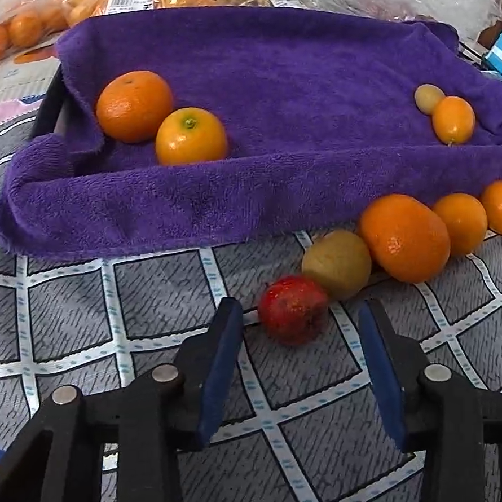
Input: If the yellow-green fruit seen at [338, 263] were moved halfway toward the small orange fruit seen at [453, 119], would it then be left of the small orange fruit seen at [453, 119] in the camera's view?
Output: yes
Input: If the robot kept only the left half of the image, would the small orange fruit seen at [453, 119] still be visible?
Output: no
